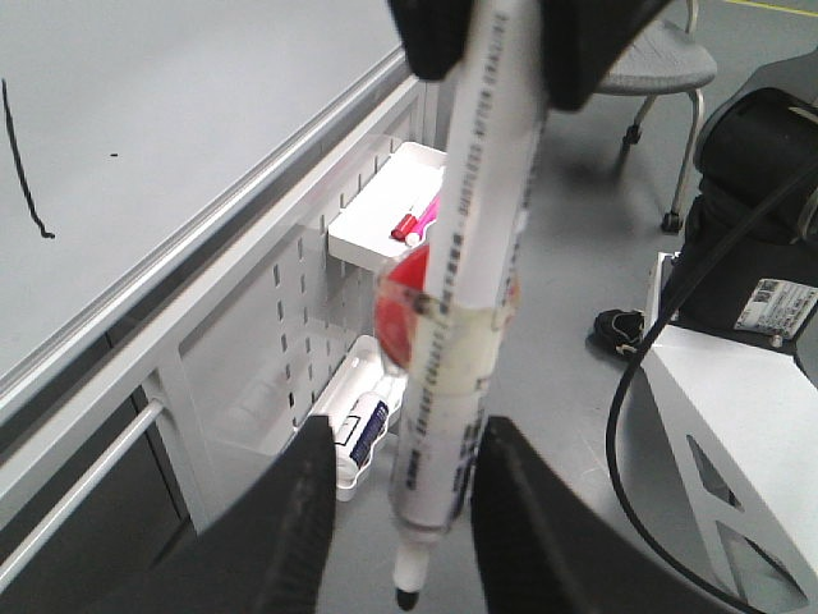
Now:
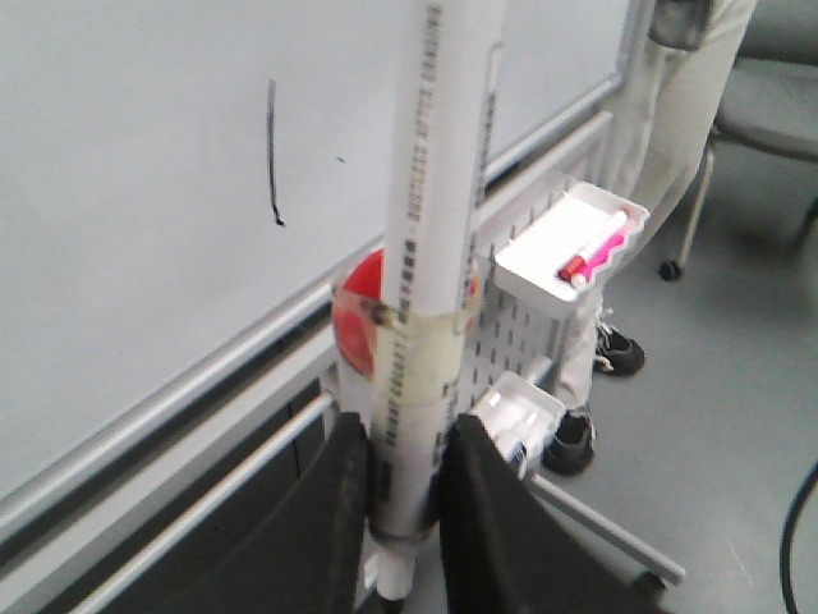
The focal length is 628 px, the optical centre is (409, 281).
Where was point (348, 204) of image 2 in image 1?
[134, 201]
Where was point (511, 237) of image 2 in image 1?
[341, 206]
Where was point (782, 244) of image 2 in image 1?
[606, 172]
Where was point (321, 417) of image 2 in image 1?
[152, 426]
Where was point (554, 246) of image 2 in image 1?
[386, 208]
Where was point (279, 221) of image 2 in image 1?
[46, 234]
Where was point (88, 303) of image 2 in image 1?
out of view
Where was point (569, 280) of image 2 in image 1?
[404, 240]
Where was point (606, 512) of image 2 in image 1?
hidden
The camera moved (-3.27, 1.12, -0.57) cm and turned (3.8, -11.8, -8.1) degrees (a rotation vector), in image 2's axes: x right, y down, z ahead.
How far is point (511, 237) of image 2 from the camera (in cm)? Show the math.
Match in image 1: (341, 206)
Lens distortion: small
Corrected for the turn = (341, 206) rotated by (-3.8, 11.8, 8.1) degrees = (479, 248)
Parallax in x = 479 - 511 = -32 px
Pixels from centre = 479 - 409 = 70 px
Depth = (focal length * move right - pixels from centre * move ahead) / parallax = (628 * (-3.27) - 70 * (-0.57)) / (-32) = (-2053.56 - (-39.9)) / (-32) = -2013.66 / (-32) = 62.9 cm
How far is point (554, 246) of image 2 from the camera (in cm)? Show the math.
Match in image 1: (386, 208)
Lens distortion: small
Corrected for the turn = (386, 208) rotated by (-3.8, 11.8, 8.1) degrees = (523, 256)
Parallax in x = 523 - 554 = -31 px
Pixels from centre = 523 - 409 = 114 px
Depth = (focal length * move right - pixels from centre * move ahead) / parallax = (628 * (-3.27) - 114 * (-0.57)) / (-31) = (-2053.56 - (-64.98)) / (-31) = -1988.58 / (-31) = 64.1 cm
